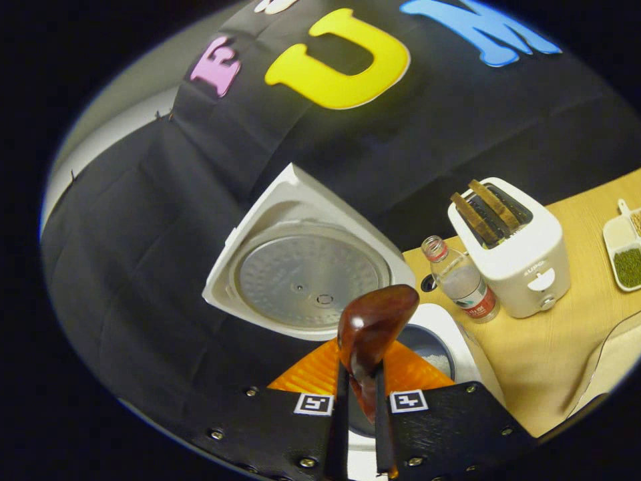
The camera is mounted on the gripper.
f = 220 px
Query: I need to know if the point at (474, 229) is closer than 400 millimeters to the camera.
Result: Yep.
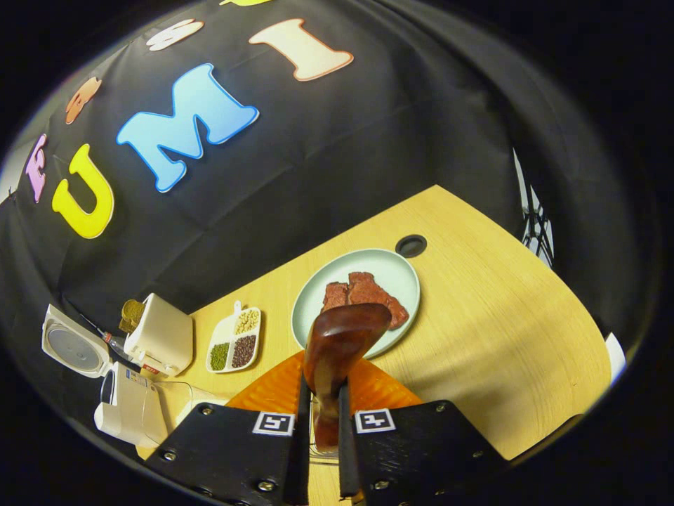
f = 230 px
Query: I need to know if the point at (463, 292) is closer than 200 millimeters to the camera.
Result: Nope.
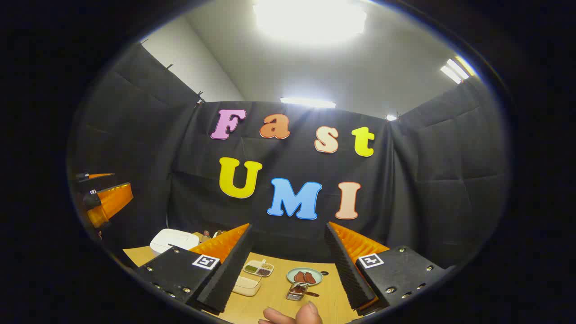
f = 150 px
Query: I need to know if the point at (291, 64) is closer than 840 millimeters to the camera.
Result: Nope.
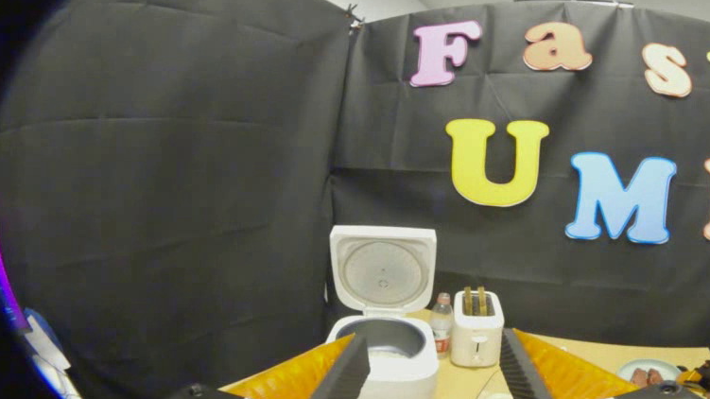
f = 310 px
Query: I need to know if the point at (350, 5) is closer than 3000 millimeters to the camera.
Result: Yep.
